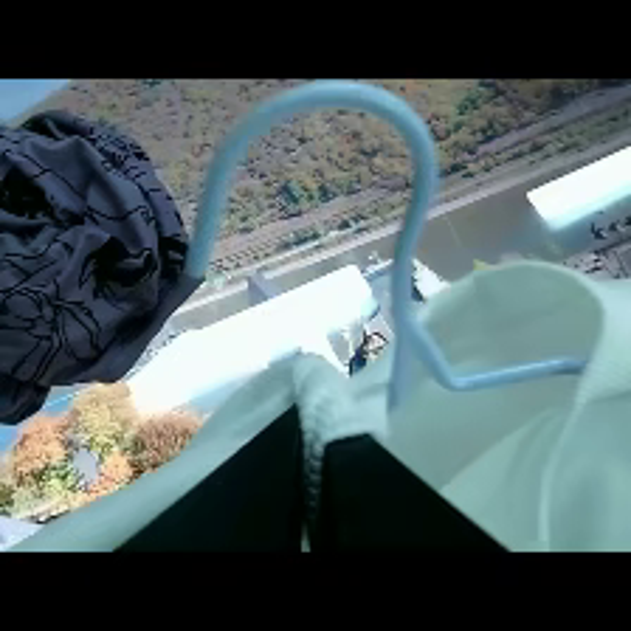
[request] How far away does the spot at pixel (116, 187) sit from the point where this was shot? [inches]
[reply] 22.9 inches from the camera.
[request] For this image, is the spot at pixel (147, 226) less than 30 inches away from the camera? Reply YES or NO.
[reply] YES
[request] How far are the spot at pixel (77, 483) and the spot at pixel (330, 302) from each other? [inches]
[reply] About 11.6 inches, straight-line.
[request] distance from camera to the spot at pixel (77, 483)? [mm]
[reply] Close to 586 millimeters.
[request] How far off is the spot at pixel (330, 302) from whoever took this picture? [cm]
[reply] The depth is 69.1 centimeters.
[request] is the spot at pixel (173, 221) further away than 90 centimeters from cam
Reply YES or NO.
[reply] NO
